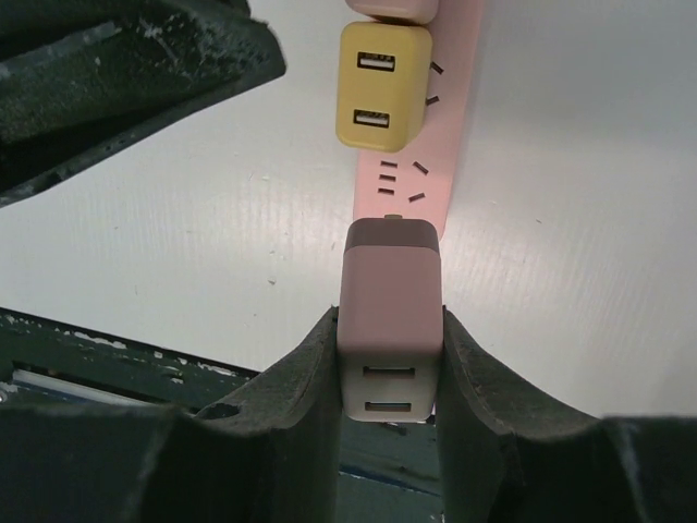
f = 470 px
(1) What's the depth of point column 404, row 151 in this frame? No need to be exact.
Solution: 8 in.
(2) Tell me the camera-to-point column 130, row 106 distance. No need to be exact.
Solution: 5 in.
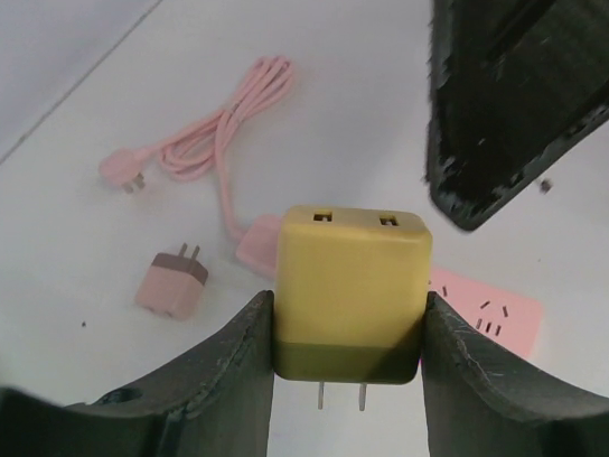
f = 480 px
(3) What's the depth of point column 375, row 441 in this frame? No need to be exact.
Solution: 12 in.
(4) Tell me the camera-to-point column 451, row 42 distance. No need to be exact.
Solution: 3 in.
